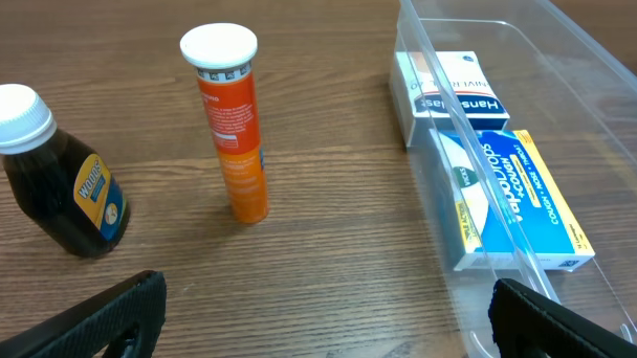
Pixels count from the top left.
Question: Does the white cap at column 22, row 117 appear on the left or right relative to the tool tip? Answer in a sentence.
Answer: Compared with the jaws, the white cap at column 22, row 117 is off to the left.

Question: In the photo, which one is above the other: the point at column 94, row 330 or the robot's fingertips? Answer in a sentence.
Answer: In the photo, the robot's fingertips are above the point at column 94, row 330.

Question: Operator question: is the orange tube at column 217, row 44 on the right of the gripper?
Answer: no

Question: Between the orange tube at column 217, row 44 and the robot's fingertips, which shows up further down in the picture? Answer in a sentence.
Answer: In the picture, the robot's fingertips appear further down.

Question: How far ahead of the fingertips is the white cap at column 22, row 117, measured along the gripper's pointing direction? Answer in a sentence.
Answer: The axial distance from the jaws to the white cap at column 22, row 117 is 0.080 m.

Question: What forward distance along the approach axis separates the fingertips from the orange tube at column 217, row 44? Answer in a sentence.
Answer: The forward distance from the fingertips along the gripper's axis to the orange tube at column 217, row 44 is 0.092 m.

